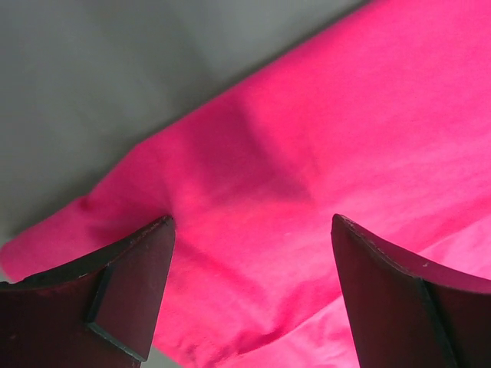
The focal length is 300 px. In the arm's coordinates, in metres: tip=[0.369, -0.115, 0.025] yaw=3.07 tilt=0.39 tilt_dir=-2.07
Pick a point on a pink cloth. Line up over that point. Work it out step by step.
Pink cloth: at (365, 126)
Spot straight below the gripper: (248, 213)
Gap right in the image: about 0.056 m
Gap up in the image: about 0.045 m
Image right, in the arm's axes = (cos(yaw), sin(yaw)) = (cos(3.07), sin(3.07)) = (-0.997, 0.072)
Image up, in the arm's axes = (-sin(yaw), cos(yaw)) = (-0.072, -0.997)
Move = gap right * image right + gap up * image up = 0.056 * (-0.997, 0.072) + 0.045 * (-0.072, -0.997) = (-0.059, -0.041) m
Target = tip + move = (0.369, -0.115) + (-0.059, -0.041) = (0.310, -0.156) m
Length of the move = sqrt((-0.059)^2 + (-0.041)^2) = 0.072 m
Lined up before moving (within 0.02 m)? 0.072 >= 0.02, so no
